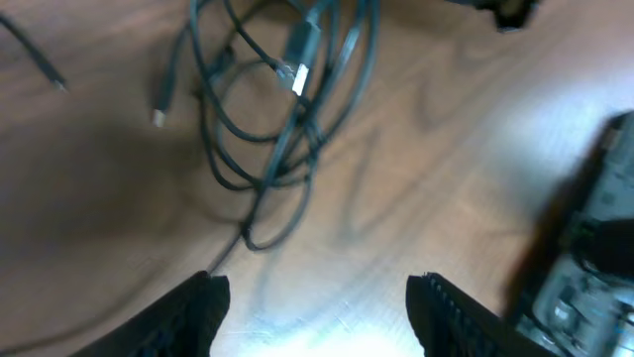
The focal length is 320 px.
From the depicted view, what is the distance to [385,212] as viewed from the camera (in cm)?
28.6

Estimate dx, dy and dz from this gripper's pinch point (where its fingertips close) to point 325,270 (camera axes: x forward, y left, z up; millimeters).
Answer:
(164, -6, -40)

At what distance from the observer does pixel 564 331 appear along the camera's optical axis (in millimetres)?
267

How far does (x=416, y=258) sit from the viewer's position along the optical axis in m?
0.284

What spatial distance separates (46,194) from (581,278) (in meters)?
0.432

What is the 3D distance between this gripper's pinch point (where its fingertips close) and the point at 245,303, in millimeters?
163

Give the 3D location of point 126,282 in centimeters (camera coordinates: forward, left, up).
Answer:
(21.9, 13.3, -7.1)

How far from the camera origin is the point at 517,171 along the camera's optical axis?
1.111 feet

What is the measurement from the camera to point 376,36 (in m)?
0.327

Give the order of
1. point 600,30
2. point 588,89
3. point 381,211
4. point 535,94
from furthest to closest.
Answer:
point 600,30, point 588,89, point 535,94, point 381,211

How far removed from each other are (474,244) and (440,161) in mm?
85

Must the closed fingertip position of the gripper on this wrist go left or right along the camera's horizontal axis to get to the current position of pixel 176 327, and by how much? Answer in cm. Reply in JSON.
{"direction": "left", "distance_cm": 3.2}

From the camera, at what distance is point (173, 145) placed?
24.8cm

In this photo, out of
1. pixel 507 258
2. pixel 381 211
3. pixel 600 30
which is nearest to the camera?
pixel 381 211

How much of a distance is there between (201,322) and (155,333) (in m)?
0.025

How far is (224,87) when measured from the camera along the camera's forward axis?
0.270 metres

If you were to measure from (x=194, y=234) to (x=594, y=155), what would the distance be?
1.468 feet

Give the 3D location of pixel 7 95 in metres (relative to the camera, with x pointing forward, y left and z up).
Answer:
(0.225, 0.220, 0.058)

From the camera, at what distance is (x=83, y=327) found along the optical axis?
0.679 ft

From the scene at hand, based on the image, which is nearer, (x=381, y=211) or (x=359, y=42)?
(x=381, y=211)

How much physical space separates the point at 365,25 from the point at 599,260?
1.010 ft

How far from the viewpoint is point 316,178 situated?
27.5cm

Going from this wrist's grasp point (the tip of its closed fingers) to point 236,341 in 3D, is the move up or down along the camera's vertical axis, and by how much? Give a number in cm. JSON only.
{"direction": "down", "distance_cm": 8.3}

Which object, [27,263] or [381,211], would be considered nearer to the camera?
[27,263]

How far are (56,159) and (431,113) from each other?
1.045 feet

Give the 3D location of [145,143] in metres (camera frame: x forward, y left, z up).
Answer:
(0.243, 0.133, 0.027)

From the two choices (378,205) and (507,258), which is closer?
(378,205)
